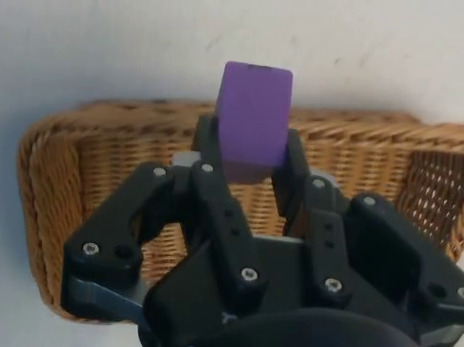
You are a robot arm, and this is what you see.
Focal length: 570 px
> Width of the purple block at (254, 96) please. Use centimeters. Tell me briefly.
Best guess: 2.5 centimetres.
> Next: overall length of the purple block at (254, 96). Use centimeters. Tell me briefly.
I'd say 4.3 centimetres.
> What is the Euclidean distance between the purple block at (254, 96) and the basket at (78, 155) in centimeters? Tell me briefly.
Straight line: 21.0 centimetres.
